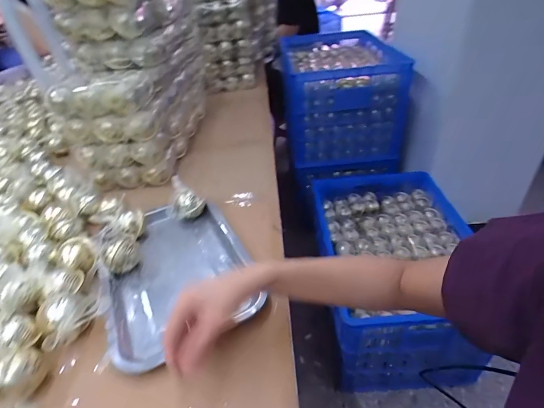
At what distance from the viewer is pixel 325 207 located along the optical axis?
134.6 centimetres

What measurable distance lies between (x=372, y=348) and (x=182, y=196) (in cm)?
71.2

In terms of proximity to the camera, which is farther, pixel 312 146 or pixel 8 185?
pixel 312 146

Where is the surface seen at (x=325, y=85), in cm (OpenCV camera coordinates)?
(21.5, -47.4, 130.7)

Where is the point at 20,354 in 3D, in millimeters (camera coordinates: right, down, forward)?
(-290, 174, 377)

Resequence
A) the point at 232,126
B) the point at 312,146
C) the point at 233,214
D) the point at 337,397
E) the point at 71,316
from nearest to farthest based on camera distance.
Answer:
the point at 71,316 → the point at 233,214 → the point at 232,126 → the point at 337,397 → the point at 312,146

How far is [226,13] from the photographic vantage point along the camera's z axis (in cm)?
103.9

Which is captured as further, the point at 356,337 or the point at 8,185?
the point at 356,337

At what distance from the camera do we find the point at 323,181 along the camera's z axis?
1449 mm

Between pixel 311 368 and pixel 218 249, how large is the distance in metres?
0.796

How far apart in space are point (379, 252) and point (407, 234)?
14.7 centimetres

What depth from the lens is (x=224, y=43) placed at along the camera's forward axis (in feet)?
3.696

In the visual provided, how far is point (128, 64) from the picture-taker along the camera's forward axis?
0.669 m

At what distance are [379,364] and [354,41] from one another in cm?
156.8

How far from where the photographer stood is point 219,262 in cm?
52.1

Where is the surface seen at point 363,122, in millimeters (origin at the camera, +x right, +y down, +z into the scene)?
(392, -351, 1410)

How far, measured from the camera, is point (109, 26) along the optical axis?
2.072 feet

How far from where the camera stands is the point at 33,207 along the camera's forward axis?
65.3cm

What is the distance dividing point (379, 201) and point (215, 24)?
899mm

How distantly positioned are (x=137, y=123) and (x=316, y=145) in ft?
3.146

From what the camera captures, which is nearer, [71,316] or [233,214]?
[71,316]

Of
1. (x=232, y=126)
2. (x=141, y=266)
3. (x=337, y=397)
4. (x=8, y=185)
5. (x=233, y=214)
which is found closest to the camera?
(x=141, y=266)

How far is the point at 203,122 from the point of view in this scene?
995mm
